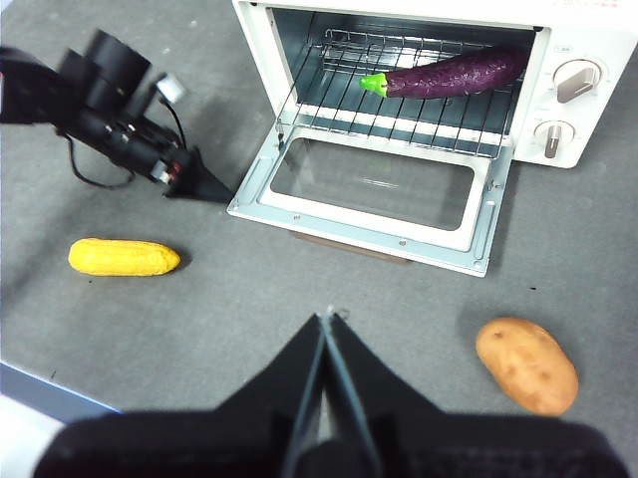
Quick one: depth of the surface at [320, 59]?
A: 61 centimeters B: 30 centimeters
A

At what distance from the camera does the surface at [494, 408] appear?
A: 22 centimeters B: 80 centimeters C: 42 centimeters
C

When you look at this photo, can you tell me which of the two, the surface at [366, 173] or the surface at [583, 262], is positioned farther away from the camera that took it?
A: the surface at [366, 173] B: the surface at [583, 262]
A

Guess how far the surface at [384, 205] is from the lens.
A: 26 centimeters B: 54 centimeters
B

